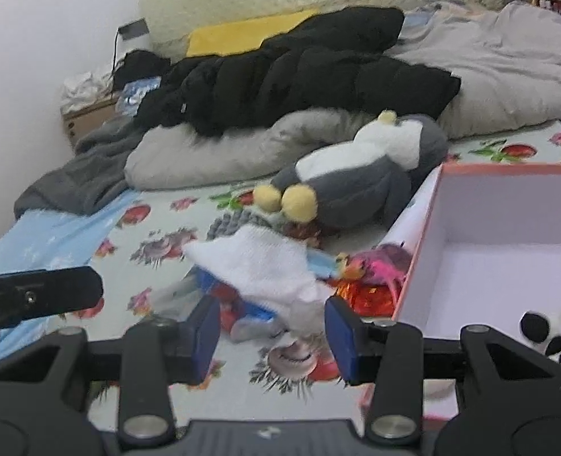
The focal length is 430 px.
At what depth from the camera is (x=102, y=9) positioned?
6.453 ft

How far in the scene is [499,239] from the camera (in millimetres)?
507

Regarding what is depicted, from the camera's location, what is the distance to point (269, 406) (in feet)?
1.366

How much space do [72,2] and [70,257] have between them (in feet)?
5.791

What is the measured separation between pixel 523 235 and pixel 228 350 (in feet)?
1.321

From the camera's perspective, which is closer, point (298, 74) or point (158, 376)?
point (158, 376)

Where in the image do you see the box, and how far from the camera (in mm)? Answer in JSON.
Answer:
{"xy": [549, 250], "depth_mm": 470}

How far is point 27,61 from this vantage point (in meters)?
1.613

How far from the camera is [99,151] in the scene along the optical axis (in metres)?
1.123

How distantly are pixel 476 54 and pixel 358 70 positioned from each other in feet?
1.315

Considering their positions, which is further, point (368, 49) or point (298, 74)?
point (368, 49)

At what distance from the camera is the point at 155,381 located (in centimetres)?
7.7

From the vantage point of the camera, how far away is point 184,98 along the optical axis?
0.923 metres

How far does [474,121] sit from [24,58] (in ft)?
6.154

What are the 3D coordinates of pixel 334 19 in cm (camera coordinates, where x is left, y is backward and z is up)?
(-14.2, -99.9, 53.8)

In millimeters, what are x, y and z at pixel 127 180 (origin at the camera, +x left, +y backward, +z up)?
(359, -948, 110)

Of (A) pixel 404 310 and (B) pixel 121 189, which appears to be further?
(B) pixel 121 189

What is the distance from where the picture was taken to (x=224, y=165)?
84.8 cm
